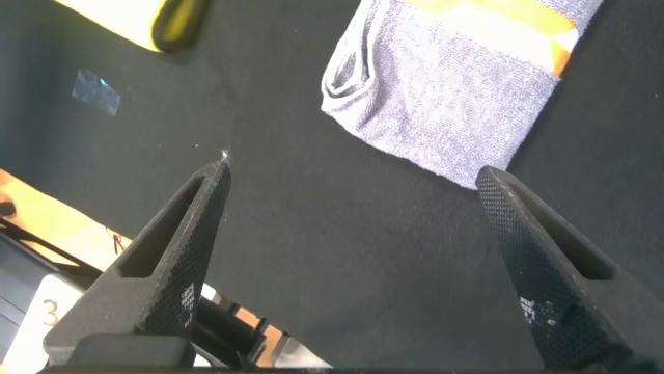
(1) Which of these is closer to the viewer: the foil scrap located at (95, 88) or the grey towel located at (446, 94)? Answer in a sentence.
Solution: Comparing the foil scrap located at (95, 88) and the grey towel located at (446, 94), the smaller distance from the camera belongs to the grey towel.
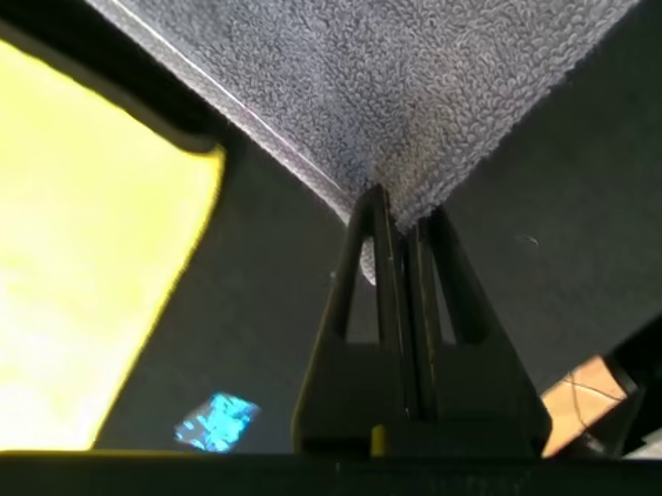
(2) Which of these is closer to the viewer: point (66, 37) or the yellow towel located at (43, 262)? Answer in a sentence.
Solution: Comparing point (66, 37) and the yellow towel located at (43, 262), the smaller distance from the camera belongs to point (66, 37).
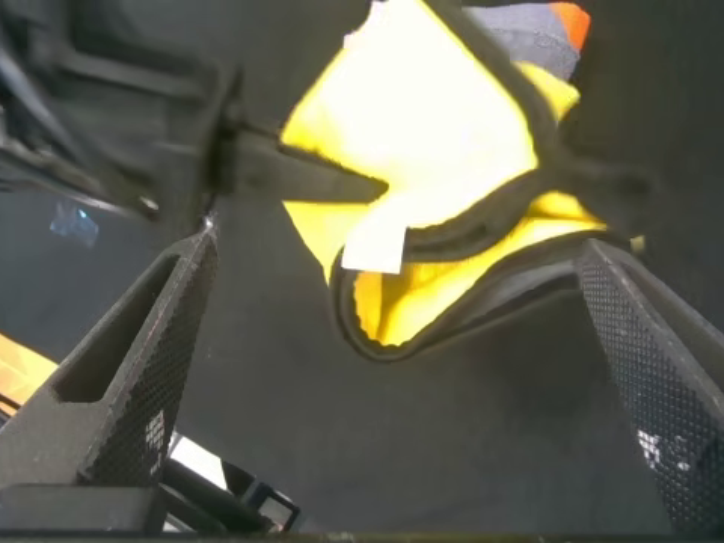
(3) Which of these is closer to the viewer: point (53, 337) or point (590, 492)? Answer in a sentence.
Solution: Comparing point (53, 337) and point (590, 492), the smaller distance from the camera belongs to point (590, 492).
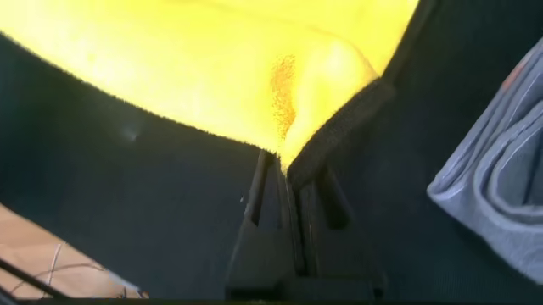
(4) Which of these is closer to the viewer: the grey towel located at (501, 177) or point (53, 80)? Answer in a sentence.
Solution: Comparing the grey towel located at (501, 177) and point (53, 80), the smaller distance from the camera belongs to the grey towel located at (501, 177).
